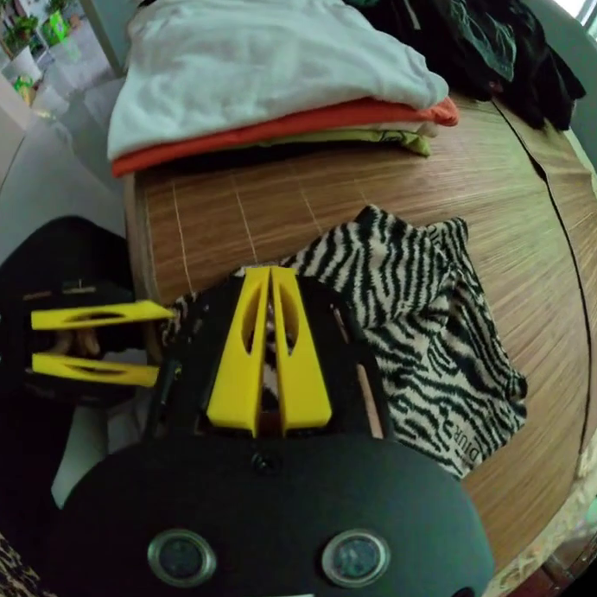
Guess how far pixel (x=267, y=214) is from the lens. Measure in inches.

The range from the camera to pixel (x=267, y=214) is 10.3 inches.

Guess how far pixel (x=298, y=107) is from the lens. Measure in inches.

The range from the camera to pixel (x=298, y=107) is 8.3 inches.

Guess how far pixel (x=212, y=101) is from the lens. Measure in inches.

The range from the camera to pixel (x=212, y=101) is 7.9 inches.

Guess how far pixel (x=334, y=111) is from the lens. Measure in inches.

The range from the camera to pixel (x=334, y=111) is 8.7 inches.

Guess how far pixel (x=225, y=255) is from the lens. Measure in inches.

The range from the camera to pixel (x=225, y=255) is 9.7 inches.

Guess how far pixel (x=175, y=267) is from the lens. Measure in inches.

The range from the camera to pixel (x=175, y=267) is 9.3 inches.

